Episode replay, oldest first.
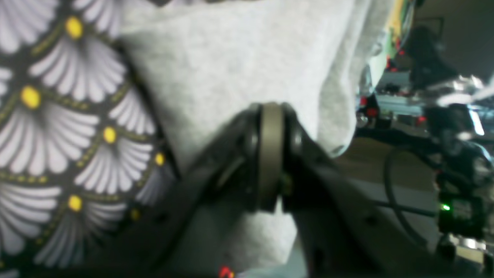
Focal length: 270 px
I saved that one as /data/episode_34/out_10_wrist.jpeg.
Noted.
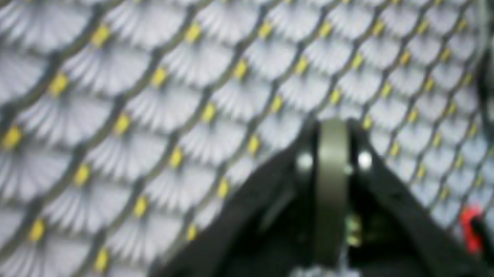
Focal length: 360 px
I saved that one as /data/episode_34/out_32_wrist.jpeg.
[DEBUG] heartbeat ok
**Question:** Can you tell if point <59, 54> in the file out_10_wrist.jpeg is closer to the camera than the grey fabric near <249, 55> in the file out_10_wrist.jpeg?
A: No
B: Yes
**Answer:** B

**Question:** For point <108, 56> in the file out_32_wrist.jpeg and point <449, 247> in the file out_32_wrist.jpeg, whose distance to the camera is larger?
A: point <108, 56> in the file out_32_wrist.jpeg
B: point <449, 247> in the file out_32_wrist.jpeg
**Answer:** A

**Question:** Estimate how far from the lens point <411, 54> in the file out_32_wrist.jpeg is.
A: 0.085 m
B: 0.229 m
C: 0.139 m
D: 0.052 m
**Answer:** B

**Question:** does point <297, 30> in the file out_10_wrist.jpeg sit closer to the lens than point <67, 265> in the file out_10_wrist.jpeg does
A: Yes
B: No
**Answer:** B

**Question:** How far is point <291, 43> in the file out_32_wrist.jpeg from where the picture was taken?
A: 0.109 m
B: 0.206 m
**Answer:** B

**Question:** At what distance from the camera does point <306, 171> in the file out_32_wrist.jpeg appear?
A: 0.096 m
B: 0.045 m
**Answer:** A

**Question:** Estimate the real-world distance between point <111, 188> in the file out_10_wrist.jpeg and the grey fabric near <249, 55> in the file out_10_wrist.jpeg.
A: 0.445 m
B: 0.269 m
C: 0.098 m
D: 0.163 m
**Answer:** C

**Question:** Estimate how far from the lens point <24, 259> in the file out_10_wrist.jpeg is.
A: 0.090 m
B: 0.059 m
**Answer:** A

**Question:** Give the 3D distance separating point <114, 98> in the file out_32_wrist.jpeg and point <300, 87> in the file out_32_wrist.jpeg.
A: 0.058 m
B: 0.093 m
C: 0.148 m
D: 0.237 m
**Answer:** B

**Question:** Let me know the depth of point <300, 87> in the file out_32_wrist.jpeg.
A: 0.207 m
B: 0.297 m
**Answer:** A

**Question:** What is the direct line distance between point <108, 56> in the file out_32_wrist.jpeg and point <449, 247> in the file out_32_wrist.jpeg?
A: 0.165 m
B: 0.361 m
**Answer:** A

